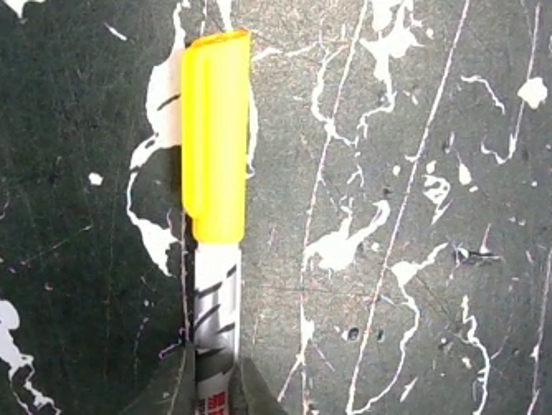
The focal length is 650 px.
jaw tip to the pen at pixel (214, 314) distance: 1.5cm.
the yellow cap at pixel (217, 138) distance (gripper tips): 5.3cm.
